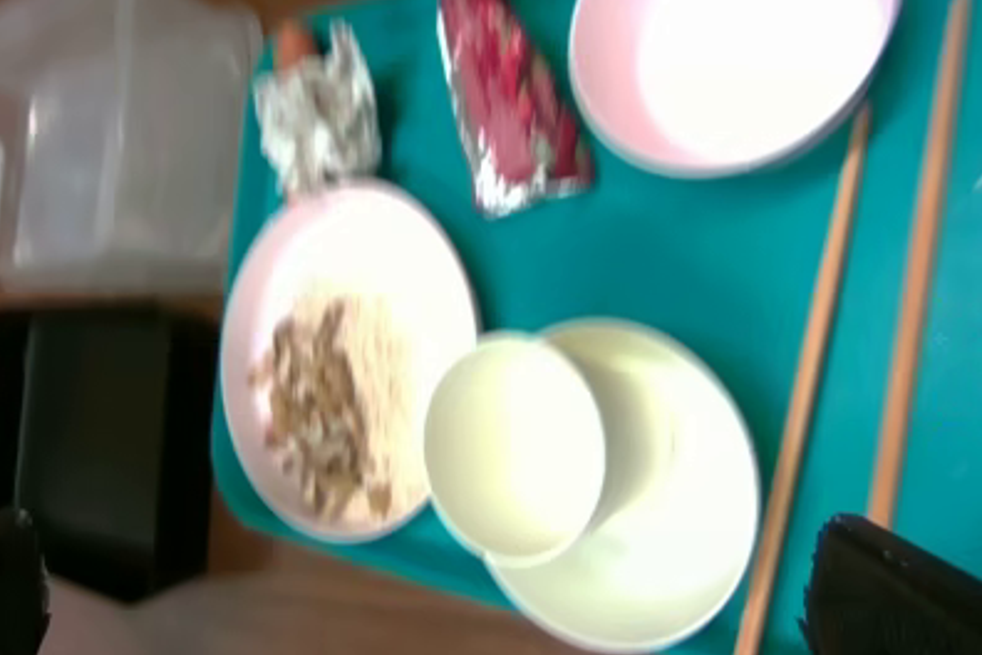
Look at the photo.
**Which half of the photo would you search to find the part of the teal tray at pixel (675, 254), left or right?**
Right

**To move the teal tray at pixel (675, 254) farther from the middle of the picture, which way would it have to go, right or left?**
Right

